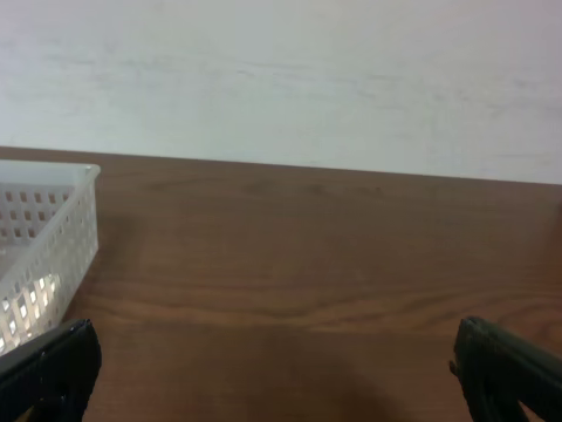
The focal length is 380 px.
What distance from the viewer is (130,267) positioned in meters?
0.374

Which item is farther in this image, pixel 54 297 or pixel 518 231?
pixel 518 231

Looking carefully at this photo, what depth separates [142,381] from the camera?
0.886ft

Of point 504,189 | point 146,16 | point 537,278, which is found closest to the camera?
point 537,278

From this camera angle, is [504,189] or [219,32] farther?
[504,189]

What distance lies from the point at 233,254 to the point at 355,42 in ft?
1.142

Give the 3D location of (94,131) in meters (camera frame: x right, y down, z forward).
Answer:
(-0.291, -0.123, 0.580)

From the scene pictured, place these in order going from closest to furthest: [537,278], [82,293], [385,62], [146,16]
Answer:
1. [82,293]
2. [537,278]
3. [146,16]
4. [385,62]

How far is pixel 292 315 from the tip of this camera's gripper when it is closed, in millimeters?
254

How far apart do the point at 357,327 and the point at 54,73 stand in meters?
0.534

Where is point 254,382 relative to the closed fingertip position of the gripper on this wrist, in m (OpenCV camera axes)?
(-0.016, 0.092, 0.185)

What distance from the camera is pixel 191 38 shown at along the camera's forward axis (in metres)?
0.519

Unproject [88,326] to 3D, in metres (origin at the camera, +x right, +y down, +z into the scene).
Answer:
(-0.047, 0.028, 0.092)

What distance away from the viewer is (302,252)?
0.426 meters

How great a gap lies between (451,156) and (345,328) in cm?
42.0

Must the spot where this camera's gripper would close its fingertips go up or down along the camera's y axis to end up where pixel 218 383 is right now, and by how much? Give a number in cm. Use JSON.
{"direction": "down", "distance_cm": 9.2}

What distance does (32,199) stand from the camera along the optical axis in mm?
344

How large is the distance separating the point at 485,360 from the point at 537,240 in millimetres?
504

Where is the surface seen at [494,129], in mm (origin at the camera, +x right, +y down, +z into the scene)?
(341, -130, 613)

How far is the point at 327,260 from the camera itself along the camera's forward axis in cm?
41.8

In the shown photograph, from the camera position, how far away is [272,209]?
1.652 feet

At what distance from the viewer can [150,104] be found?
0.564 metres

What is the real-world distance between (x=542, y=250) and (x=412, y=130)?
0.248 m

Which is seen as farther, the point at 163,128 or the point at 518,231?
the point at 163,128

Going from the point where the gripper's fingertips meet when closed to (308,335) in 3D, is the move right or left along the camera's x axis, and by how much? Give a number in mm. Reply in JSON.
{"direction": "right", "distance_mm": 26}

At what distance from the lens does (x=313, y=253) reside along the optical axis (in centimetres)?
42.6

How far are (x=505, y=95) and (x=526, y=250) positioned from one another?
0.833 ft
